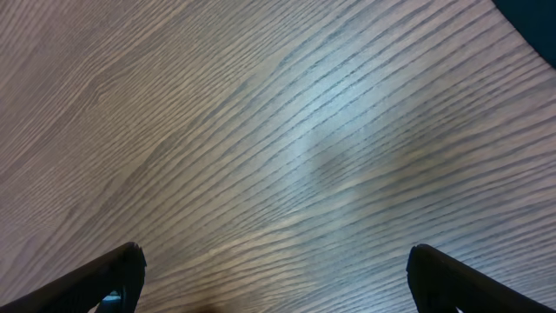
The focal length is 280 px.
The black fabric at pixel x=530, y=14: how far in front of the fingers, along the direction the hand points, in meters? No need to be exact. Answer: 0.13 m
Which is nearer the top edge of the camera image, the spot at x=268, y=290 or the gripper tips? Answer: the gripper tips
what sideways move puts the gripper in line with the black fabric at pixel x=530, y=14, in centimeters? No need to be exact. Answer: 16 cm right
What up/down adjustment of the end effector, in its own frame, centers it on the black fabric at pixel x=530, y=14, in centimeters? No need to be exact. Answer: 8 cm up
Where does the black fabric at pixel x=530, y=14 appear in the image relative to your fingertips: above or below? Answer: above
